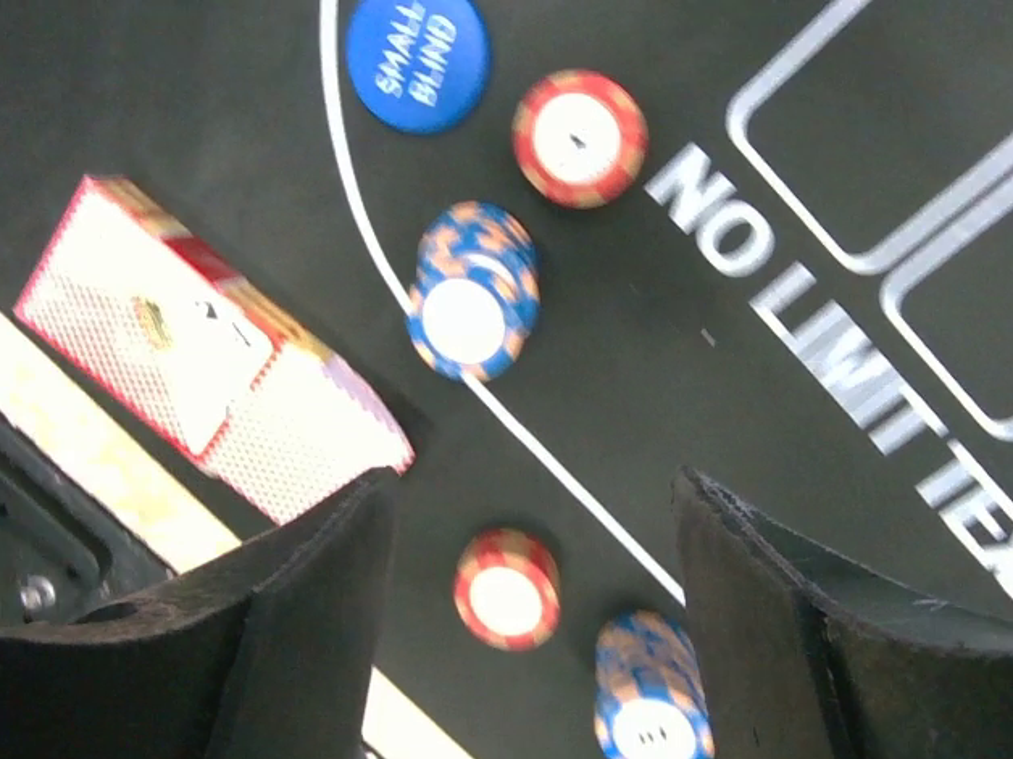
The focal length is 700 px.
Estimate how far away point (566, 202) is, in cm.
23.0
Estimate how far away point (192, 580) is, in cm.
8.7
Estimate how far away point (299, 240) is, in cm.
26.2
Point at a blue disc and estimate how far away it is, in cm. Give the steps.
Position in the image: (418, 57)
Edge pixels: (347, 67), (489, 67)
Size in pixels = 489 − 347 = 142 px
Physical size ≈ 4.9 cm
Distance from the camera = focal length × physical size / size in pixels = 700 × 4.9 / 142 = 24.2 cm
